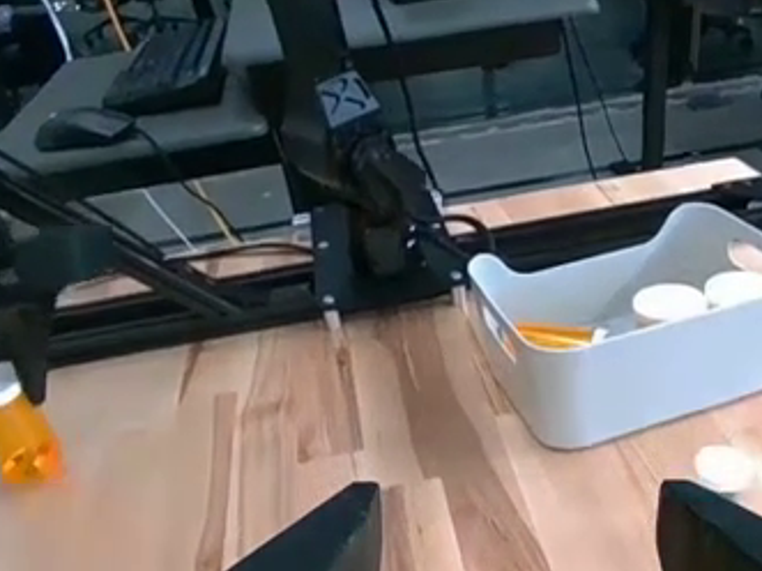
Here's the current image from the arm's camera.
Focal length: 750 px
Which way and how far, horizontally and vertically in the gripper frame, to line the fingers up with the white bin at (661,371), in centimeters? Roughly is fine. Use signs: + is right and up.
[11, -9]
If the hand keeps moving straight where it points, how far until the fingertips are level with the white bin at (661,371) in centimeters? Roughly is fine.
32
